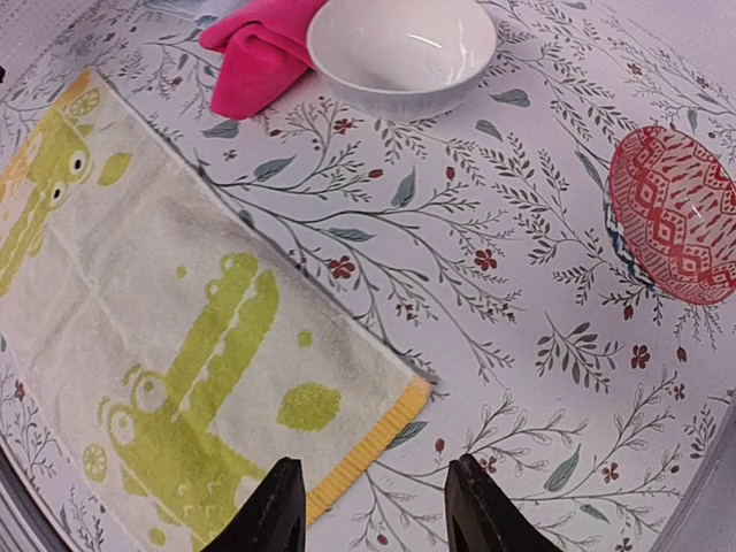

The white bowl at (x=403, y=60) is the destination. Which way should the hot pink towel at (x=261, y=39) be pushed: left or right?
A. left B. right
B
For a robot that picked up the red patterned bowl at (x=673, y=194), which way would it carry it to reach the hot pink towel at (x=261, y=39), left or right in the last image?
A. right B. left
B
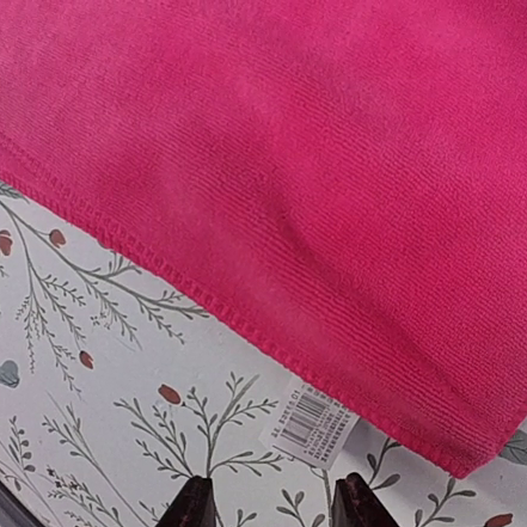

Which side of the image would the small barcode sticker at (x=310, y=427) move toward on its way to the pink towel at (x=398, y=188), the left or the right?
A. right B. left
A
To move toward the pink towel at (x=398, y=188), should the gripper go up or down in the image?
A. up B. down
A
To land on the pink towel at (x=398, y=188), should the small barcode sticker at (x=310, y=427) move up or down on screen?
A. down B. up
B
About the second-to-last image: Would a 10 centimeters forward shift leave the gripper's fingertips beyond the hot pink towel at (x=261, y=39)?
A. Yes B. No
B
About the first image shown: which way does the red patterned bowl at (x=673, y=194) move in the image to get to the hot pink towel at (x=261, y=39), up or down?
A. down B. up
B
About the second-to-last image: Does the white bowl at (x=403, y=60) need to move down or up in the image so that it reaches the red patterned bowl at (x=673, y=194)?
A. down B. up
A
